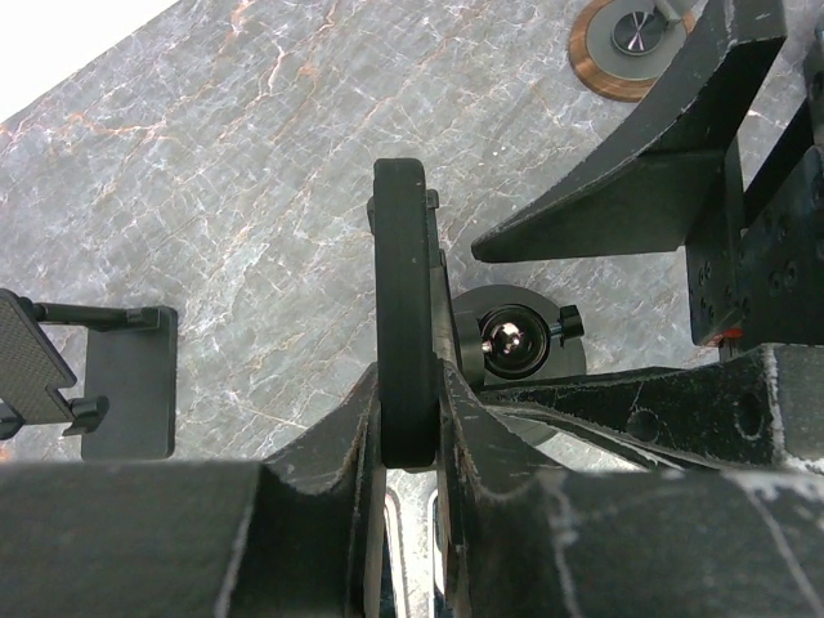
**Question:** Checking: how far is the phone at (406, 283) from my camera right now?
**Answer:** 111 millimeters

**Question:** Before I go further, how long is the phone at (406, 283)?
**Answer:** 69 millimeters

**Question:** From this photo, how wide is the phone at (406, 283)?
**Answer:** 12 millimeters

